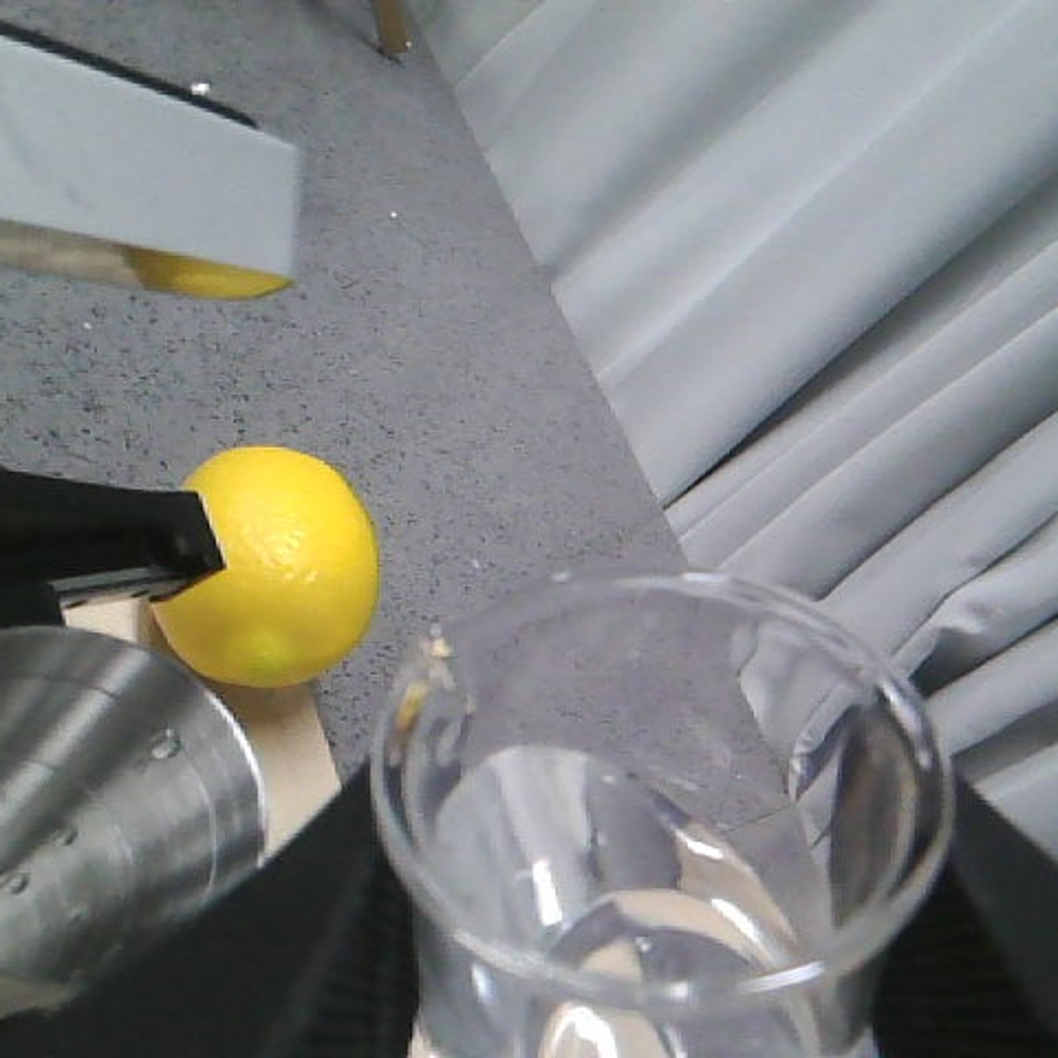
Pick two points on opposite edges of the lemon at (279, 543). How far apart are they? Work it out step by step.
True size ≈ 7.3 cm
Edges: (245, 685), (301, 456)
Size in the image = sqrt((301 - 245)^2 + (685 - 456)^2) = 236 px
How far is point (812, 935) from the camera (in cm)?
11.5
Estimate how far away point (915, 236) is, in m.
0.607
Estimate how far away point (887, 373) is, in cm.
62.9
